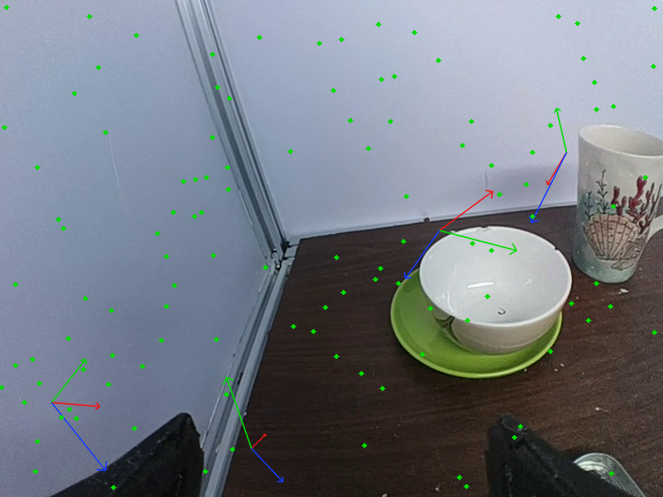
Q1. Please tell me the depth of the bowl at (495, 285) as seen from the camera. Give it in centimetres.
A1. Approximately 28.8 cm.

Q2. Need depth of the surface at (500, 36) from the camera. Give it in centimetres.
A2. It's roughly 33.3 cm from the lens.

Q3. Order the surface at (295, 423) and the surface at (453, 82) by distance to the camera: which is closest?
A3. the surface at (295, 423)

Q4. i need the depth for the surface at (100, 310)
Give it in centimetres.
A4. It's roughly 20.5 cm from the lens.

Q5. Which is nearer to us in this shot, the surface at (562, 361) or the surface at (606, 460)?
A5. The nearer one is the surface at (606, 460).

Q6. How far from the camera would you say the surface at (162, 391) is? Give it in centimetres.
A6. I'd say 25.0 cm.

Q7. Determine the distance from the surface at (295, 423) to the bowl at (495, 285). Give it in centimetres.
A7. Around 20.5 cm.

